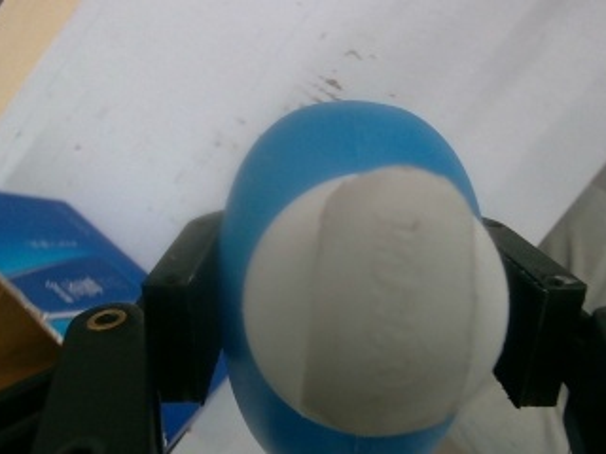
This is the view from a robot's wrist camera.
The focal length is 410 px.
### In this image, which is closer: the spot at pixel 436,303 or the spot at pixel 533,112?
The spot at pixel 436,303

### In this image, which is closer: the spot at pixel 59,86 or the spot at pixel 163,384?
The spot at pixel 163,384

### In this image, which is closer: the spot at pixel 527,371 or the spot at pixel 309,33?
The spot at pixel 527,371

